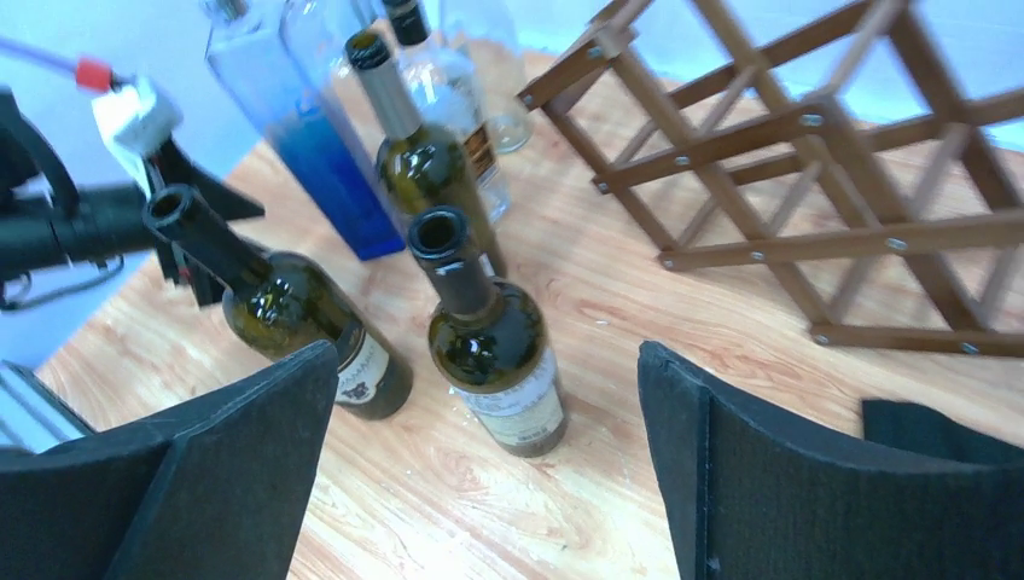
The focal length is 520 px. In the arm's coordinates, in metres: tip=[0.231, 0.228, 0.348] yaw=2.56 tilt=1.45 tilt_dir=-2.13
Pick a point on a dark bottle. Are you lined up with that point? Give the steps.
Dark bottle: at (424, 166)
Going straight down, the gripper lands at: (576, 531)
Offset right in the picture ≈ -0.081 m
Offset up in the picture ≈ 0.222 m
Picture right, in the arm's axes = (cos(yaw), sin(yaw)) = (cos(2.56), sin(2.56)) = (-0.836, 0.549)
Picture up, in the arm's axes = (-sin(yaw), cos(yaw)) = (-0.549, -0.836)
Move = offset right × picture right + offset up × picture up = -0.081 × (-0.836, 0.549) + 0.222 × (-0.549, -0.836) = (-0.054, -0.230) m
Goal = tip + move = (0.231, 0.228) + (-0.054, -0.230) = (0.177, -0.002) m
Length of the move = √((-0.054)² + (-0.230)²) = 0.236 m
Lined up (within 0.02 m)? 0.236 ≥ 0.02, so no
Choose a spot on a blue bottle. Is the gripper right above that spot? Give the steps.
Blue bottle: at (275, 79)
Going straight down, the gripper lands at: (576, 531)
Offset right in the picture ≈ -0.195 m
Offset up in the picture ≈ 0.293 m
Picture right, in the arm's axes = (cos(yaw), sin(yaw)) = (cos(2.56), sin(2.56)) = (-0.836, 0.549)
Picture up, in the arm's axes = (-sin(yaw), cos(yaw)) = (-0.549, -0.836)
Move = offset right × picture right + offset up × picture up = -0.195 × (-0.836, 0.549) + 0.293 × (-0.549, -0.836) = (0.002, -0.352) m
Goal = tip + move = (0.231, 0.228) + (0.002, -0.352) = (0.233, -0.124) m
Length of the move = √(0.002² + (-0.352)²) = 0.352 m
Lined up (within 0.02 m)? 0.352 ≥ 0.02, so no
